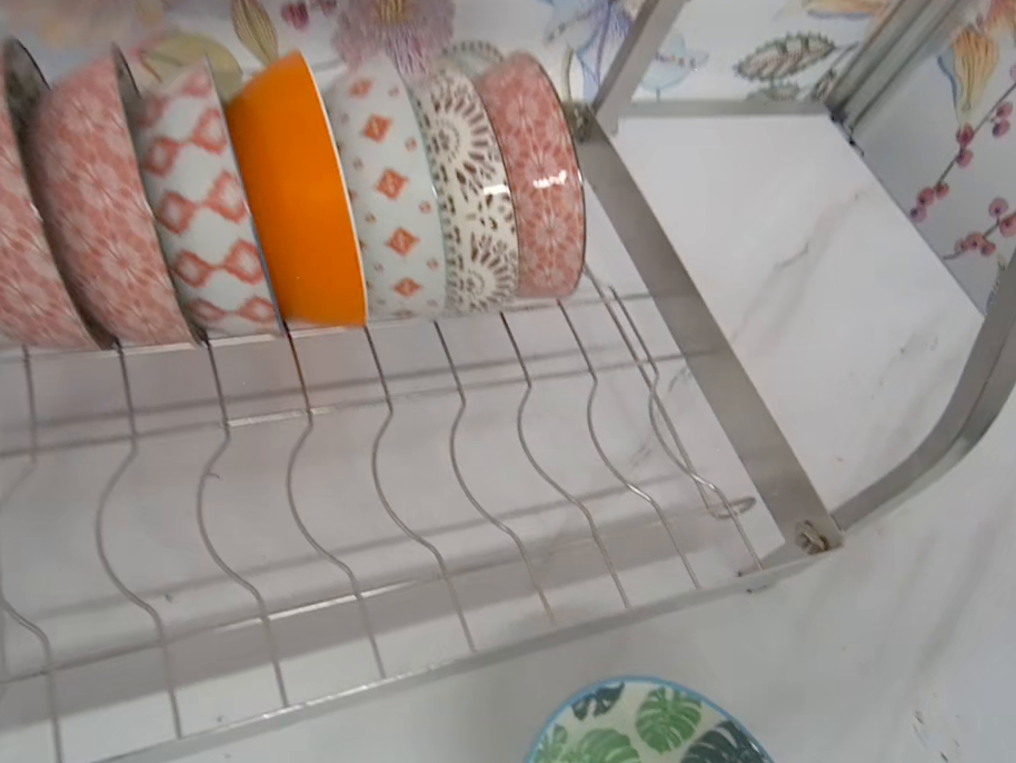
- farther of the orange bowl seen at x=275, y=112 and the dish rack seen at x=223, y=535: the dish rack
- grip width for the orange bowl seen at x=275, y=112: 38 mm
